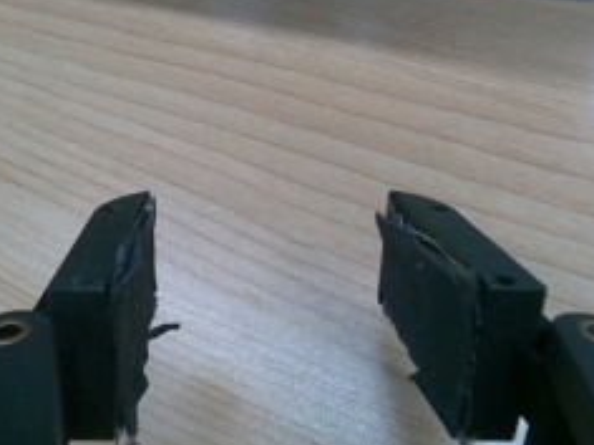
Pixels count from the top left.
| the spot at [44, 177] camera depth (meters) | 0.16 |
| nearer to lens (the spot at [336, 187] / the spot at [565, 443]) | spot at [565, 443] |
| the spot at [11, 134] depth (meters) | 0.17 |
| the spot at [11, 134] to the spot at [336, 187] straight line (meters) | 0.11 |
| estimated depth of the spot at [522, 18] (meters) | 0.18 |
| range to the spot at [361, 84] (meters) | 0.17 |
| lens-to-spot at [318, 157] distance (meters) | 0.15 |
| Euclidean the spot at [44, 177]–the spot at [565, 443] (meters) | 0.15 |
